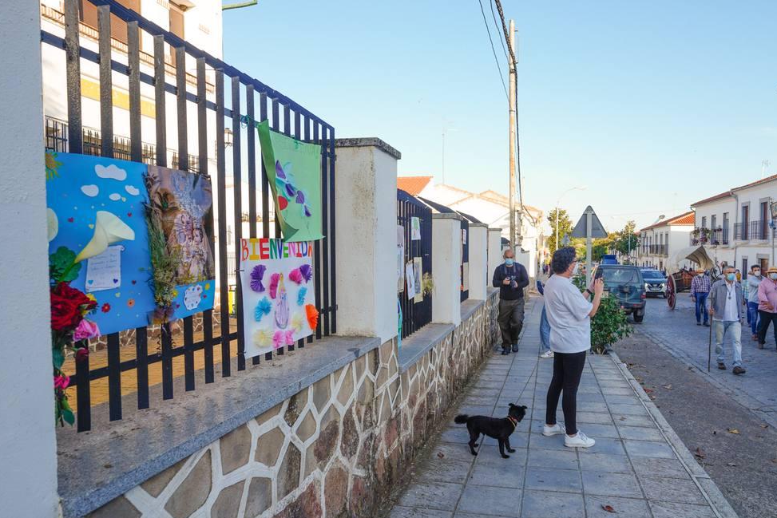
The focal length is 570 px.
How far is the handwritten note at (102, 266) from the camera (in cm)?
192.4
